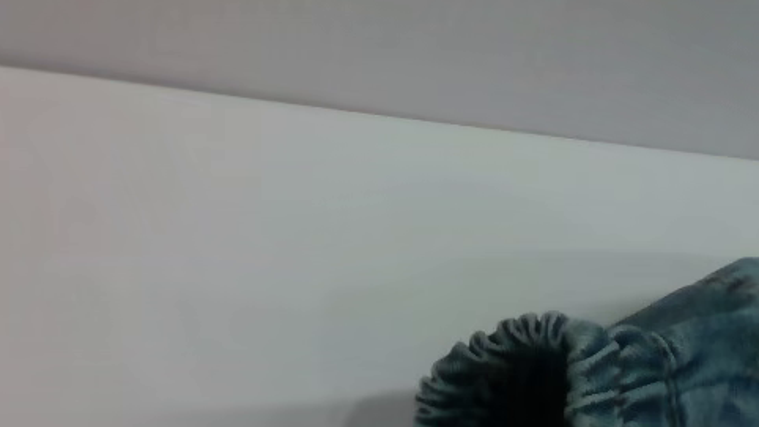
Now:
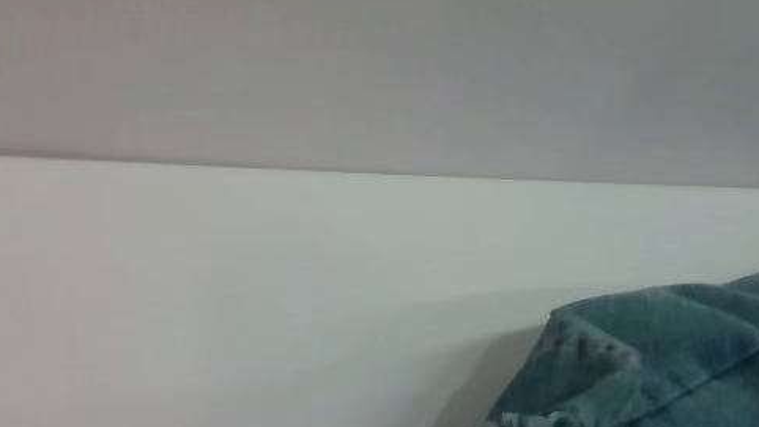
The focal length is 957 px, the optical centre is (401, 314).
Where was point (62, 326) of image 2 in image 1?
[278, 248]
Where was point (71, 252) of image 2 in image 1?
[286, 180]
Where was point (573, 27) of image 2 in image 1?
out of view
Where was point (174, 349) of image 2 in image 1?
[380, 278]
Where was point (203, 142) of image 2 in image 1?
[413, 83]
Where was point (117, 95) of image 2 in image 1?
[338, 28]
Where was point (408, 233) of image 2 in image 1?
[608, 189]
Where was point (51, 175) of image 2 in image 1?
[268, 107]
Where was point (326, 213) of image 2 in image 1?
[526, 162]
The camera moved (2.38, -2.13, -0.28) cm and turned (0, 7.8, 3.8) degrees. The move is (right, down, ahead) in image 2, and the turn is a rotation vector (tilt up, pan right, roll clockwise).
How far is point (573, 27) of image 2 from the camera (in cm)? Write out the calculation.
Match in image 1: out of view, so can't triangulate
Depth: about 39.1 cm
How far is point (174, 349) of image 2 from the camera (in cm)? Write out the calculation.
Match in image 1: (380, 278)
Lens distortion: small
Without the rotation = (380, 278) rotated by (0, -7.8, -3.8) degrees = (246, 283)
Parallax in x = 246 - 174 = 72 px
Pixels from centre = 246 - 401 = -155 px
Depth = (focal length * move right - pixels from centre * move ahead) / parallax = (957 * 2.38 - (-155) * (-0.28)) / 72 = (2277.66 - 43.4) / 72 = 2234.26 / 72 = 31.0 cm
